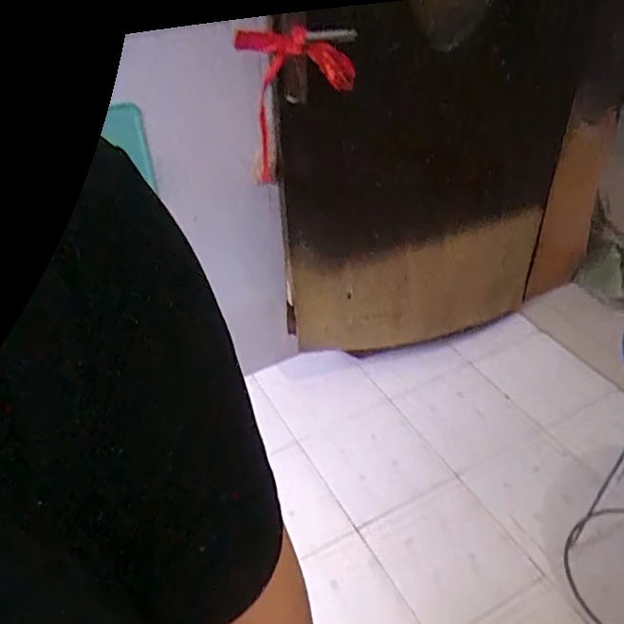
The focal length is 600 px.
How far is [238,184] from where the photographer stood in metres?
1.591

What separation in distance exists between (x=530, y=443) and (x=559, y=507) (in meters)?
0.193

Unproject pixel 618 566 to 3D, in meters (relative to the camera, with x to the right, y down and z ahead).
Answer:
(0.688, 0.571, 1.337)

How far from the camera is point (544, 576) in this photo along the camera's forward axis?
4.477ft

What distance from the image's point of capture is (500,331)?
1929 millimetres

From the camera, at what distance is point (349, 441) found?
167.8 centimetres

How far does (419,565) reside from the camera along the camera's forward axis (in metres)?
1.399

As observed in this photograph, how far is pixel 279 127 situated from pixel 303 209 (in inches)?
7.96

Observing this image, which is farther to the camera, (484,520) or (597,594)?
(484,520)

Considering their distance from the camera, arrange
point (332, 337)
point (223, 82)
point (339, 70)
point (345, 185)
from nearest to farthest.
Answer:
point (339, 70) → point (345, 185) → point (223, 82) → point (332, 337)

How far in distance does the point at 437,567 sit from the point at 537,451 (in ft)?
1.471

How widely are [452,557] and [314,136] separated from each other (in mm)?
1019

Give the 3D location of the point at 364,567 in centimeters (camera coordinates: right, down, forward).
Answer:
(12.2, 59.5, 138.7)

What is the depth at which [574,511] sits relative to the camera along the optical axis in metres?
1.482

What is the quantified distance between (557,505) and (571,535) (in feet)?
0.327

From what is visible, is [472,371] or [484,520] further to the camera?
[472,371]

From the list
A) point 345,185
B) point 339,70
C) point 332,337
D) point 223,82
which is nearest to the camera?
point 339,70

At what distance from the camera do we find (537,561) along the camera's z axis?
1.395 meters

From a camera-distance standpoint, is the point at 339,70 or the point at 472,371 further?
the point at 472,371

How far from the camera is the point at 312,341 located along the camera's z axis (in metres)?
1.770

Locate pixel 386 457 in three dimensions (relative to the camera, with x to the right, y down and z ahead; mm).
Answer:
(202, 394, 1615)

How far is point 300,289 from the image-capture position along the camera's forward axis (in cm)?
169.5

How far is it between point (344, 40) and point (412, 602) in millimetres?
1198
